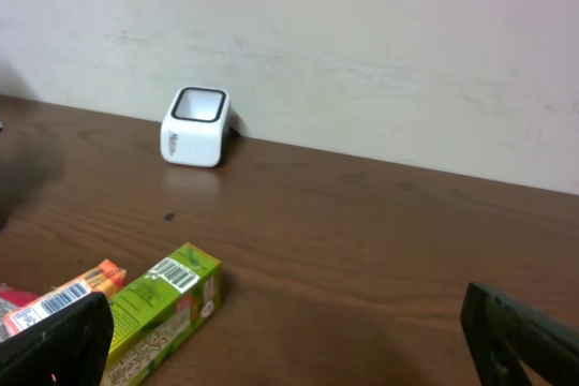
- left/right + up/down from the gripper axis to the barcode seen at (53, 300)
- 14.5cm to the left; 8.4cm down
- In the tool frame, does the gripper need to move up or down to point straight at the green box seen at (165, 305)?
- down
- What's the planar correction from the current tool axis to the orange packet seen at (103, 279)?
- 12.4cm to the left; 8.5cm down
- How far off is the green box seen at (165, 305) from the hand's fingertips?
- around 15.6cm
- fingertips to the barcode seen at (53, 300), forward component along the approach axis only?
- around 9.9cm
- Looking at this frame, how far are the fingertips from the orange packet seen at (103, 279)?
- around 19.4cm
